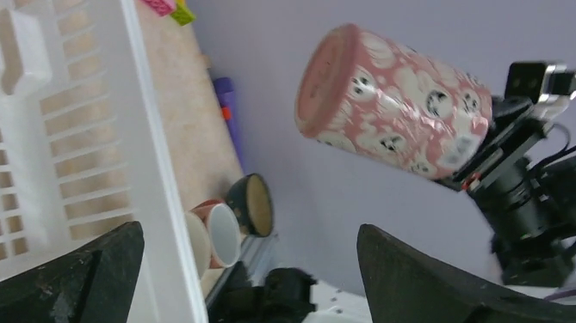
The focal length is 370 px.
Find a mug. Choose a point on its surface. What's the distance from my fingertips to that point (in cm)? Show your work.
Where the fingertips would meet: at (247, 233), depth: about 14.9 cm
Mug: at (393, 100), depth: about 23.8 cm
Ahead = object depth - fingertip depth = 23.8 - 14.9 = 8.9 cm
Right of the fingertips: about 9.4 cm
Down from the fingertips: about -7.4 cm
Total distance = sqrt(ahead^2 + right^2 + down^2) = sqrt(8.9^2 + 9.4^2 + (-7.4)^2) = 14.9 cm
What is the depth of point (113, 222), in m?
0.330
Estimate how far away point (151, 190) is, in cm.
31.4
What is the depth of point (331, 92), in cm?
24.0
